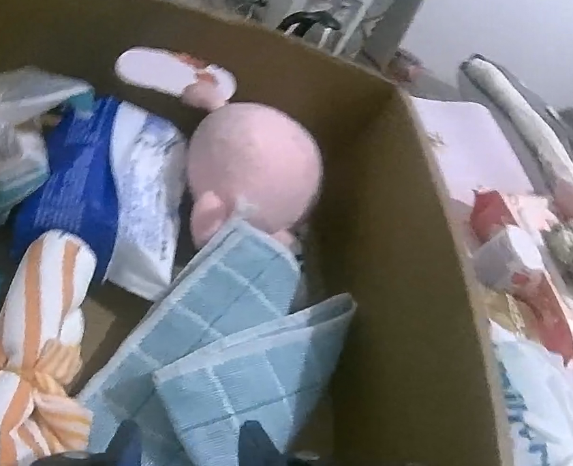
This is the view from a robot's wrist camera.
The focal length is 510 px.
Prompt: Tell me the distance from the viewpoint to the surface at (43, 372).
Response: 18.2 centimeters.

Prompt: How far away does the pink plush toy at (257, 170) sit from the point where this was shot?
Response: 27.8 centimeters.

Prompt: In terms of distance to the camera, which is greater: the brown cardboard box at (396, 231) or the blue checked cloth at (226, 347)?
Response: The brown cardboard box.

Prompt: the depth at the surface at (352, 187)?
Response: 34.9 centimeters.

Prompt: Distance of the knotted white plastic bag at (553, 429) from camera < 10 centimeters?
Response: Nope.

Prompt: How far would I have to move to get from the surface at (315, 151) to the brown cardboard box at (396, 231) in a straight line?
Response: 7.1 centimeters.

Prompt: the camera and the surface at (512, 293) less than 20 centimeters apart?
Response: Nope.

